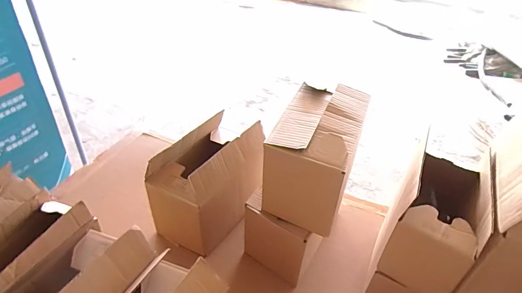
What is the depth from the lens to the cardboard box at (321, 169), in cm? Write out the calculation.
Edge pixels: (339, 84), (295, 225)
True size across the view ≈ 26.8 cm
Apparent size = sqrt((339 - 295)^2 + (225 - 84)^2) = 148 px
Focal length ≈ 340 px
Depth = focal length * true size / apparent size = 340 * 26.8 / 148 = 61.6 cm
